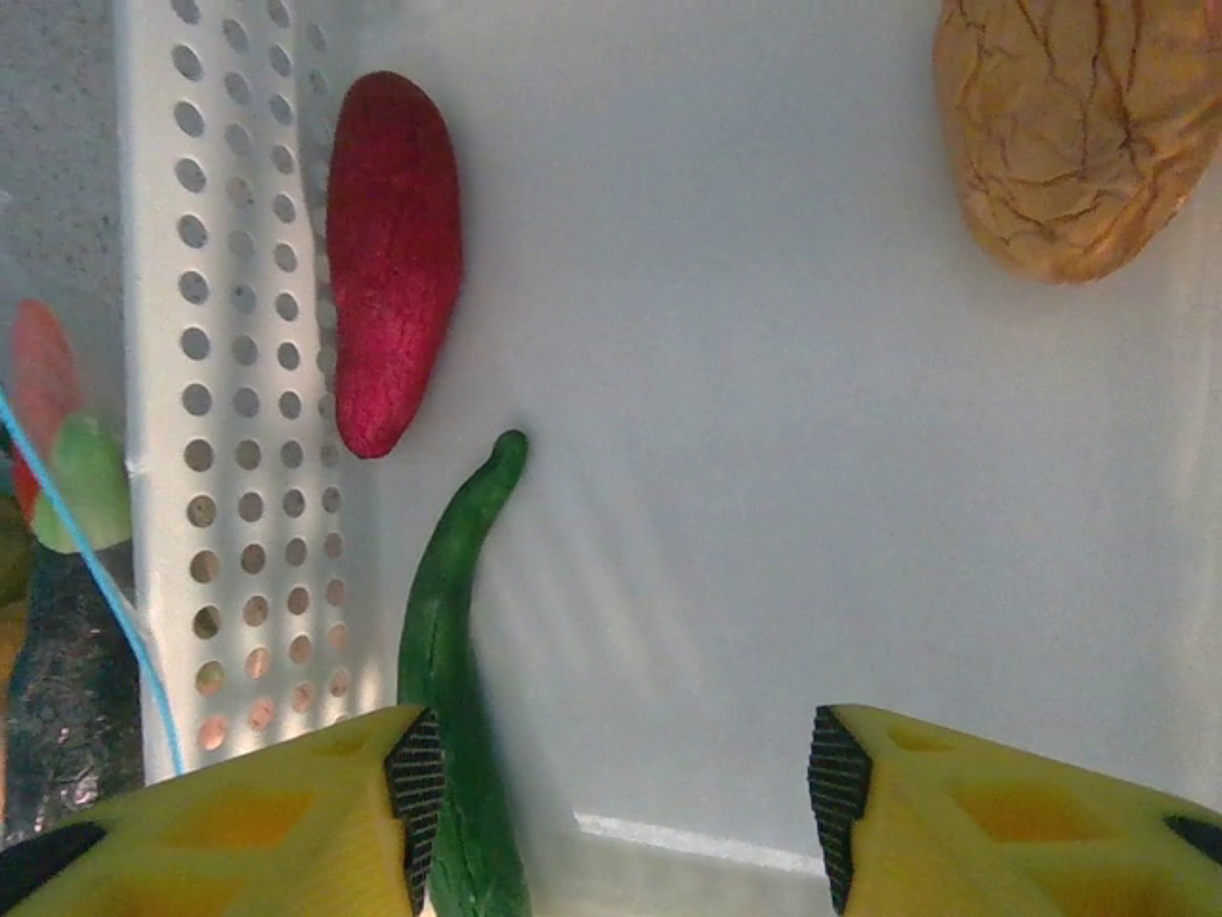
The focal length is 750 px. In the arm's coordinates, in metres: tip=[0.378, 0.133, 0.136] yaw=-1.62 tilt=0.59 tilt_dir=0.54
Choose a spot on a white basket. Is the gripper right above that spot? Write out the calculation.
White basket: at (191, 384)
Where the gripper would land: (777, 597)
Gap right in the picture: about -0.139 m
Gap up in the picture: about 0.059 m
Picture right, in the arm's axes = (cos(yaw), sin(yaw)) = (cos(-1.62), sin(-1.62)) = (-0.049, -0.999)
Picture up, in the arm's axes = (-sin(yaw), cos(yaw)) = (0.999, -0.049)
Move = gap right * picture right + gap up * picture up = -0.139 * (-0.049, -0.999) + 0.059 * (0.999, -0.049) = (0.066, 0.136) m
New position = tip + move = (0.378, 0.133) + (0.066, 0.136) = (0.444, 0.269) m
Distance to move = sqrt(0.066^2 + 0.136^2) = 0.151 m
Lined up (within 0.02 m)? 0.151 >= 0.02, so no
